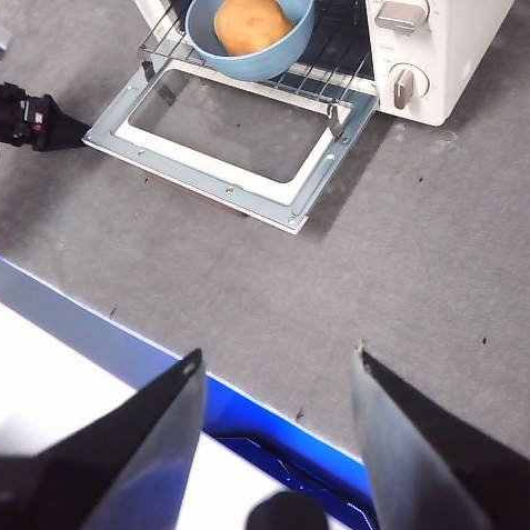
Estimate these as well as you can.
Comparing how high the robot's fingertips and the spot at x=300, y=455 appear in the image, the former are higher.
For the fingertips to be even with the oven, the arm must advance 0.314 meters.
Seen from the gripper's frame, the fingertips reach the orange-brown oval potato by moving 0.022 meters to the left, 0.109 meters up and 0.363 meters forward.
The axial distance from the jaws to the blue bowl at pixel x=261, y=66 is 0.350 meters.
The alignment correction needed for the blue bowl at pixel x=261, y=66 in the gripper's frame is 0.014 meters to the left and 0.076 meters up.
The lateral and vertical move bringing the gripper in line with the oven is 0.127 meters to the right and 0.082 meters up.
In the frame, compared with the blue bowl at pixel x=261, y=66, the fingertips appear lower.
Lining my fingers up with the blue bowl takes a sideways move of 0.014 meters to the left.
